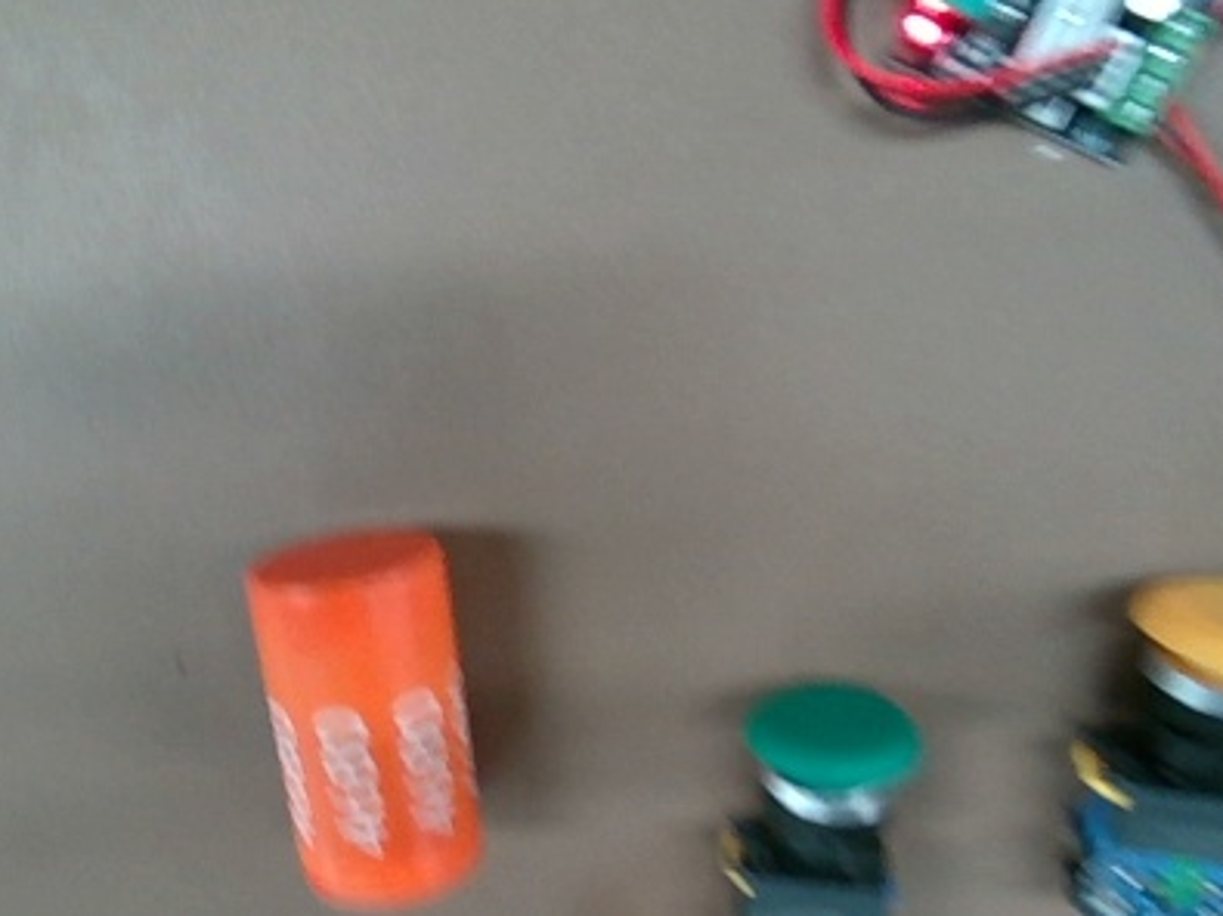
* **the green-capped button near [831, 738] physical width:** 38mm
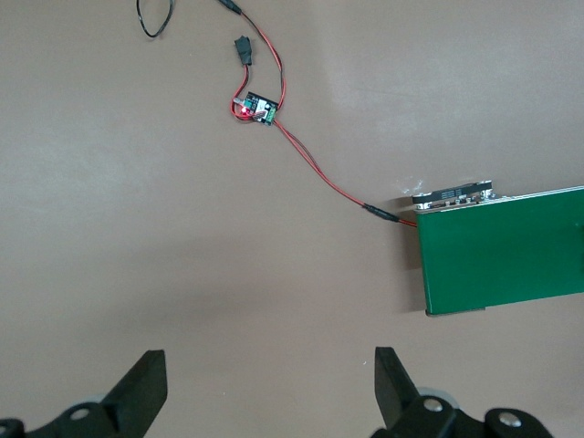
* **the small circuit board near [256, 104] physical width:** 49mm
